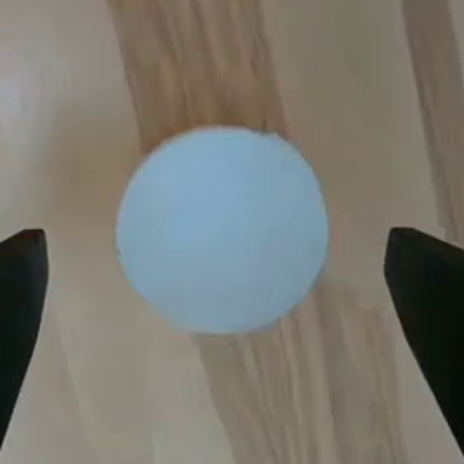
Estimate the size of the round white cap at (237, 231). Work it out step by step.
Actual size ≈ 4.4 cm
Edges: (117, 231), (327, 231)
Size in pixels = 327 − 117 = 210 px
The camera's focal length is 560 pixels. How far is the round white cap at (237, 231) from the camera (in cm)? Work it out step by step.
Distance from the camera = focal length × actual size / size in pixels = 560 × 4.4 / 210 = 11.7 cm
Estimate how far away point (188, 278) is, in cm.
12.0
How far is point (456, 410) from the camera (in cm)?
8.5
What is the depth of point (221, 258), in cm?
11.9
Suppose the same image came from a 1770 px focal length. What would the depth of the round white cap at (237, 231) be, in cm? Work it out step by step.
Distance from the camera = focal length × actual size / size in pixels = 1770 × 4.4 / 210 = 37.1 cm
